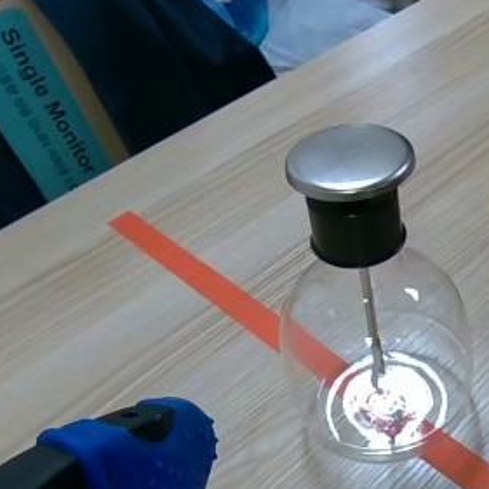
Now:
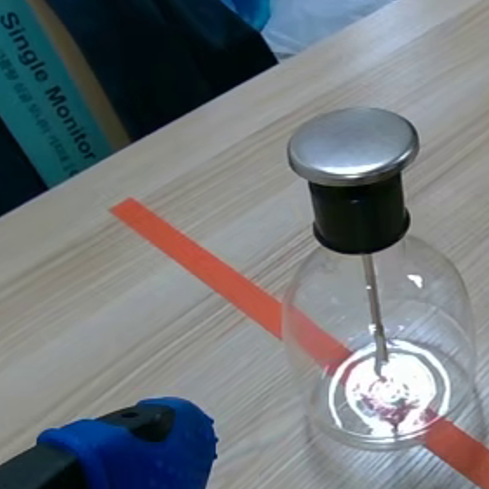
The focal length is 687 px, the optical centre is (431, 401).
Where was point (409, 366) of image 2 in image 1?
[406, 378]
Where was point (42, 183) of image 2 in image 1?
[41, 197]
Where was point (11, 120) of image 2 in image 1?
[11, 135]
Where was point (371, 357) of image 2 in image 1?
[368, 369]
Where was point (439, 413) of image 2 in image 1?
[436, 425]
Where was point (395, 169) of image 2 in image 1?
[392, 185]
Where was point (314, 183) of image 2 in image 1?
[311, 198]
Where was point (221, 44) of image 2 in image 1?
[219, 59]
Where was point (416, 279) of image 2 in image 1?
[413, 292]
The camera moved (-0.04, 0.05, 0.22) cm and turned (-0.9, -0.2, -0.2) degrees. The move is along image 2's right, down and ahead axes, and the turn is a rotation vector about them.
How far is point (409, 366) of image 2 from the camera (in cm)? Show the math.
Match in image 1: (406, 378)
Lens distortion: small
Corrected for the turn = (406, 378) rotated by (0.9, 0.2, 0.2) degrees = (408, 367)
Disparity in x = 408 - 409 = -1 px, too small to triangulate
Estimated depth ~ 31.5 cm
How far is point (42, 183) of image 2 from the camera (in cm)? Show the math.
Match in image 1: (41, 197)
Lens distortion: too large to triangulate
Estimated depth ~ 57.1 cm
